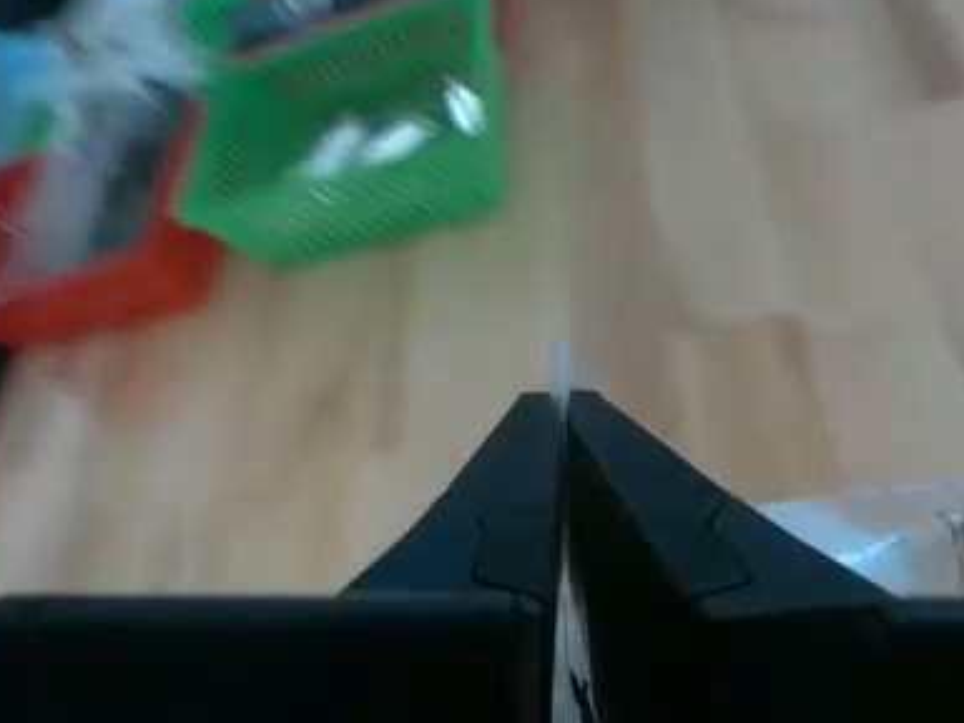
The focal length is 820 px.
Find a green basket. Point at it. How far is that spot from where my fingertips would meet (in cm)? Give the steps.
Where the fingertips would meet: at (570, 420), depth ~ 11.0 cm
Green basket: at (370, 66), depth ~ 42.2 cm
Forward = object depth - fingertip depth = 42.2 - 11.0 = 31.2 cm
Right of the fingertips ~ -7.5 cm
Down from the fingertips ~ -12.9 cm
Total distance = sqrt(forward**2 + right**2 + down**2) = sqrt(31.2**2 + (-7.5)**2 + (-12.9)**2) = 34.6 cm
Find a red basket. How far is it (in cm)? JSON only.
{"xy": [146, 282], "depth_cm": 38.7}
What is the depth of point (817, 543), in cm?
23.8
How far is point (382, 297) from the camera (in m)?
0.37
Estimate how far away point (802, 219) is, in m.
0.31
